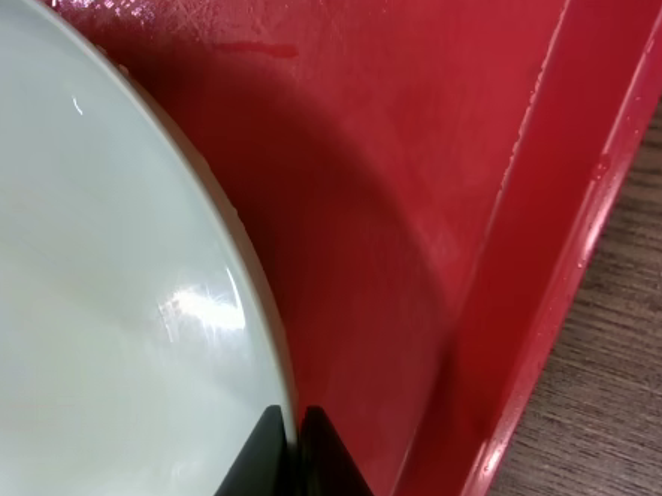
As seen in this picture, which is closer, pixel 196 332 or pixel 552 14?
pixel 552 14

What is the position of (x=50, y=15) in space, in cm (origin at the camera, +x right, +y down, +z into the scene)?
(-6.2, -5.1, 10.1)

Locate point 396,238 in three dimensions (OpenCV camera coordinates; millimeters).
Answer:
(14, -2, 110)

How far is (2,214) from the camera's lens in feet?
0.403

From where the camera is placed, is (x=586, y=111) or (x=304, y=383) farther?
(x=304, y=383)

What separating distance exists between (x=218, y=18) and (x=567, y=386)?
114 millimetres

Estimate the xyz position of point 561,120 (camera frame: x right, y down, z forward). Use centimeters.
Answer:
(4.3, -2.4, 9.4)

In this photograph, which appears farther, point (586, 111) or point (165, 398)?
point (165, 398)

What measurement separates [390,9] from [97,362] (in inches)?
4.44

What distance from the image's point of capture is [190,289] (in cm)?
11.3

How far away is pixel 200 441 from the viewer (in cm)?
12.1

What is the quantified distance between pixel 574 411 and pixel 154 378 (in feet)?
0.335

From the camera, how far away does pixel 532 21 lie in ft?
0.312

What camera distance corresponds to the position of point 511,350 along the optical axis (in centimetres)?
10.0

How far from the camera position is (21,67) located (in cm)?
10.8

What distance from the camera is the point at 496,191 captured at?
4.10 inches

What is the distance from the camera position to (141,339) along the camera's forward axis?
12.1cm

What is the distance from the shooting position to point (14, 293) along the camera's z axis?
129 millimetres

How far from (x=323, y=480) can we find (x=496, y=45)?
0.277ft

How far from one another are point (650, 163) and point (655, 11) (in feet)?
0.099

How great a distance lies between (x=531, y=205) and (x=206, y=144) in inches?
2.82
